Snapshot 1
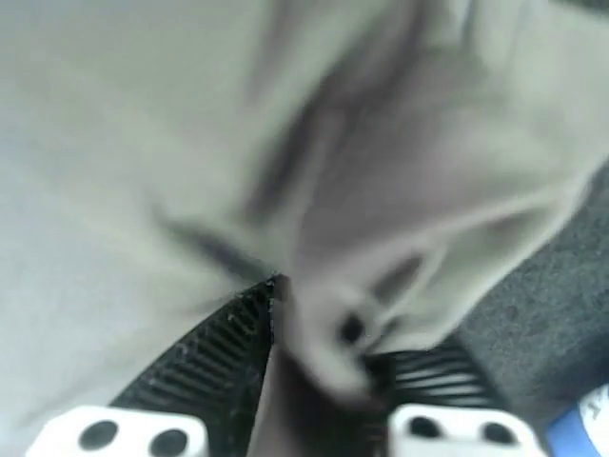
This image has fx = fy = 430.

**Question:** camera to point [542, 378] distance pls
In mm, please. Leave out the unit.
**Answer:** 153

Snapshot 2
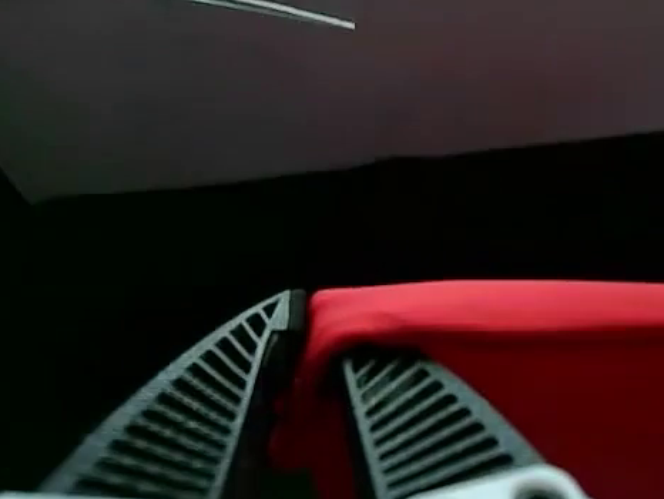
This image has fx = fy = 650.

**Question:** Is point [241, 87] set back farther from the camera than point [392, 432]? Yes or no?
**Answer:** Yes

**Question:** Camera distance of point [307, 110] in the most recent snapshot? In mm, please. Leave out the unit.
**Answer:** 623

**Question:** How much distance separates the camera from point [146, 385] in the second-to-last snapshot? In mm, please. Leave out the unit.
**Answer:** 107

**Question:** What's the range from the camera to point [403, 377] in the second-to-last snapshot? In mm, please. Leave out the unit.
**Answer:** 111

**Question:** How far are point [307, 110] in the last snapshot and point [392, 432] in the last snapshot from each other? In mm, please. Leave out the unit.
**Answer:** 555

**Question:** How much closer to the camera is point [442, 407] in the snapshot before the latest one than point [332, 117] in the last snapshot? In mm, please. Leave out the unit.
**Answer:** 529

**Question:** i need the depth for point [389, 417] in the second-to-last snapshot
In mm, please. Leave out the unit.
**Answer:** 97

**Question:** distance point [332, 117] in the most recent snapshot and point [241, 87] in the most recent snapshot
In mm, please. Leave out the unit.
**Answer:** 92

